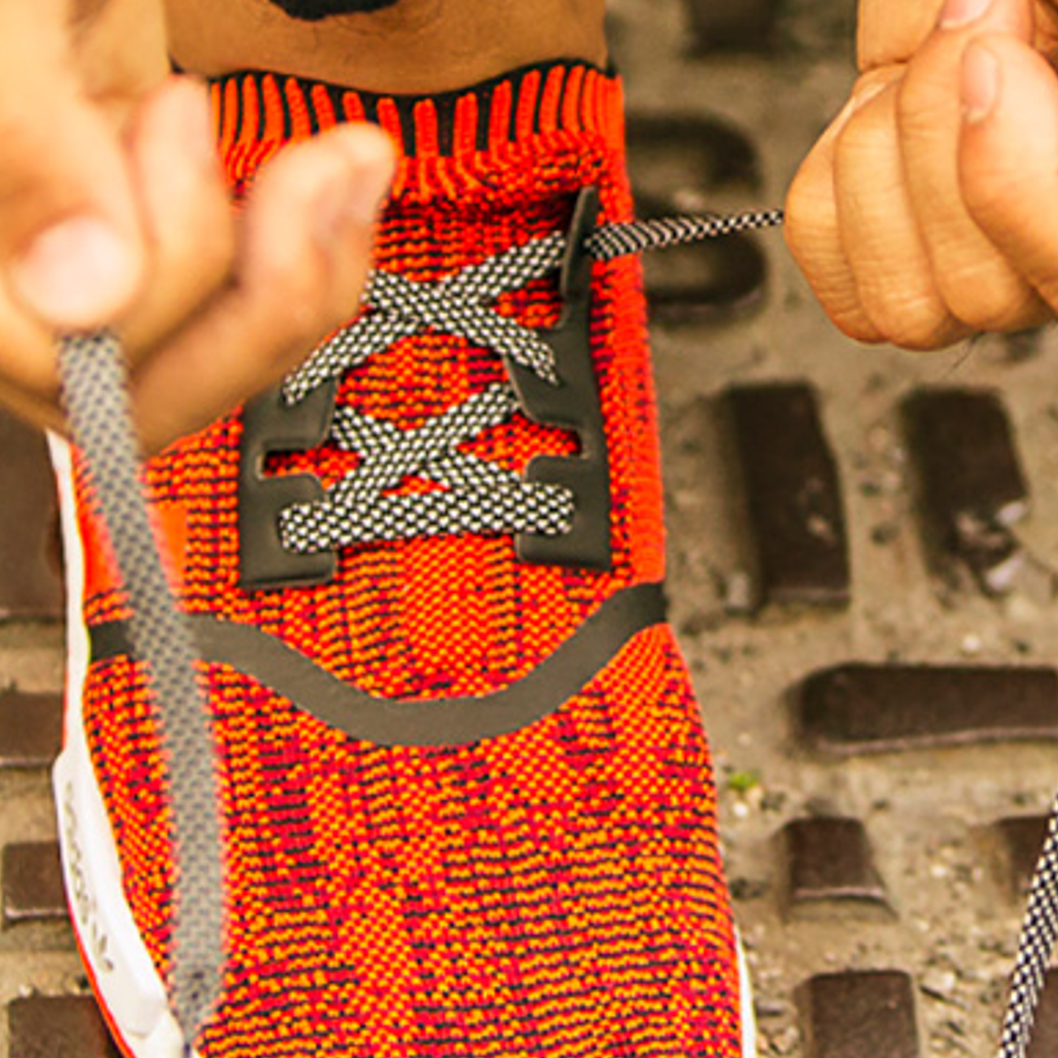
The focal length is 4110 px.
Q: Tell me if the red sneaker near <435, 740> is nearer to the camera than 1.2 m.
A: Yes.
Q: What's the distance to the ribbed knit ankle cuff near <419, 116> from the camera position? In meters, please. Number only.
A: 0.658
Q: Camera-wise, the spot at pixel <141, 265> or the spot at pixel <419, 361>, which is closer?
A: spot at pixel <141, 265>
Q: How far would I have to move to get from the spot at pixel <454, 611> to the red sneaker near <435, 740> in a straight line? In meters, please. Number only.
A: 0.022
